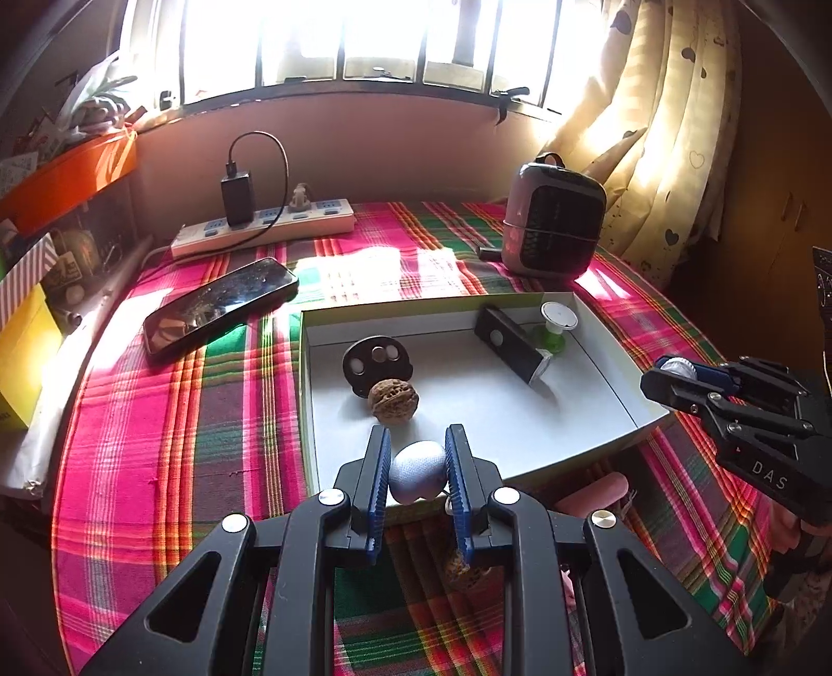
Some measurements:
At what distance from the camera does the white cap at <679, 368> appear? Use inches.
5.5 inches or so.

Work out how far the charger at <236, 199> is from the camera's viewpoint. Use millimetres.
The depth is 328 millimetres.

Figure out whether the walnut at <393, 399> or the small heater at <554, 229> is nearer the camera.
The walnut is in front.

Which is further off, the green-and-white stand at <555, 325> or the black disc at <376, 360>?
The green-and-white stand sits farther back.

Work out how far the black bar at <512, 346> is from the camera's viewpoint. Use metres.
Estimated at 0.231 metres.

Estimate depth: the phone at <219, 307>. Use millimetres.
About 250 millimetres from the camera.

